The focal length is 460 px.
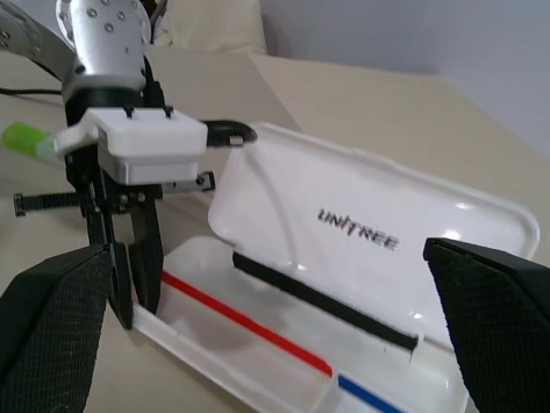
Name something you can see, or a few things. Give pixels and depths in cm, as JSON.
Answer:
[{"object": "green highlighter", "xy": [22, 140], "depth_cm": 36.5}]

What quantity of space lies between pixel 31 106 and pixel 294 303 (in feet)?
1.051

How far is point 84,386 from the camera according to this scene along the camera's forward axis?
0.263 feet

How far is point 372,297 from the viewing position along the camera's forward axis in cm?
30.1

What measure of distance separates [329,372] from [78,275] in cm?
21.9

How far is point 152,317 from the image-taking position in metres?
0.252

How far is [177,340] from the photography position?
0.801 ft

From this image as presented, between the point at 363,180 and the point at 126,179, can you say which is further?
the point at 363,180

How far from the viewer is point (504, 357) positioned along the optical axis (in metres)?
0.077

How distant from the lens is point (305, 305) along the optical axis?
1.011 ft

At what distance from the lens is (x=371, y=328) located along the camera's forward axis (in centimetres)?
29.7

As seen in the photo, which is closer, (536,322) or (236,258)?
(536,322)

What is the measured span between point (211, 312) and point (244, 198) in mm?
89

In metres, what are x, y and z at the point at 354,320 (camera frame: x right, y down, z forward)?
(0.051, 0.074, 0.300)

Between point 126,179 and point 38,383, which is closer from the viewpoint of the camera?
point 38,383

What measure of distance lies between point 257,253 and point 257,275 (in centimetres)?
1.6

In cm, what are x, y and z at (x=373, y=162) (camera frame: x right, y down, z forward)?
(6.4, -2.9, 30.9)

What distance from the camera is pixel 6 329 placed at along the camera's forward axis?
0.060m
